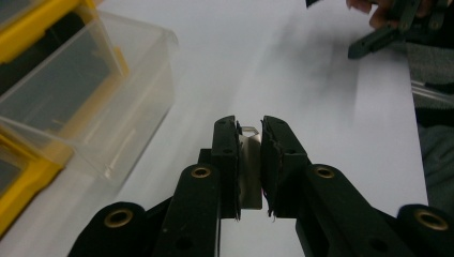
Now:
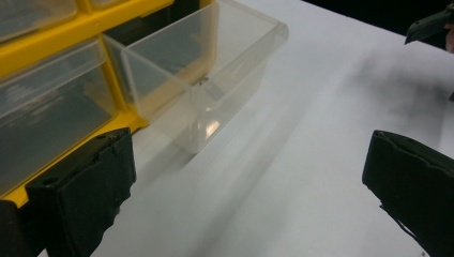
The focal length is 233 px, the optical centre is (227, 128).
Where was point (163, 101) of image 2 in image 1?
[59, 149]
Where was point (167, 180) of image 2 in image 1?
hidden
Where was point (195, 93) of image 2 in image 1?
[76, 145]
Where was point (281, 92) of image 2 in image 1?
[204, 85]
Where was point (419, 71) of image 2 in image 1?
[335, 26]
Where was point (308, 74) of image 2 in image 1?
[230, 57]
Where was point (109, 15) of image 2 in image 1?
out of view
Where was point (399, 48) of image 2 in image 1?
[316, 5]
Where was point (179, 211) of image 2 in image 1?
hidden
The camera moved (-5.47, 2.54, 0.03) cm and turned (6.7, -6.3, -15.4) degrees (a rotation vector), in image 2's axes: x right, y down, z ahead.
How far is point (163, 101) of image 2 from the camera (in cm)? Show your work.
Match in image 1: (59, 149)
Lens distortion: small
Corrected for the turn = (59, 149) rotated by (-6.7, 6.3, 15.4) degrees = (91, 135)
Shift in x = 91 − 163 = -72 px
Pixels from centre = 91 − 227 = -136 px
Depth = (focal length × move right − pixels from centre × move ahead) ÷ shift = (233 × (-5.47) − (-136) × 0.03) ÷ (-72) = (-1274.51 − (-4.08)) ÷ (-72) = -1270.43 ÷ (-72) = 17.6 cm
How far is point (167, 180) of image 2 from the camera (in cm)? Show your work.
Match in image 1: hidden, so can't triangulate
Estimated depth ≈ 21.2 cm
